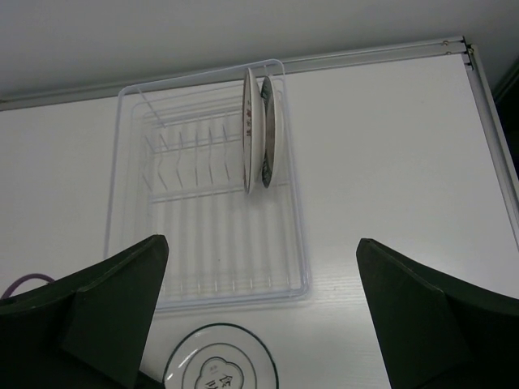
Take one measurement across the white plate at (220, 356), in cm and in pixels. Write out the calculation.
Real size ~ 16.8 cm
Edges: (171, 356), (271, 356)
Size in pixels = 271 - 171 = 100 px
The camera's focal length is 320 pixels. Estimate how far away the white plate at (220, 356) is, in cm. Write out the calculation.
Distance from the camera = focal length * real size / size in pixels = 320 * 16.8 / 100 = 53.8 cm
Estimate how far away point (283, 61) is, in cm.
70.3
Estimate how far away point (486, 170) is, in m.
0.545
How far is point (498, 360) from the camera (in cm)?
6.1
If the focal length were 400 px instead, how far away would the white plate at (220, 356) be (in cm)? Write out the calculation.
Distance from the camera = focal length * real size / size in pixels = 400 * 16.8 / 100 = 67.2 cm
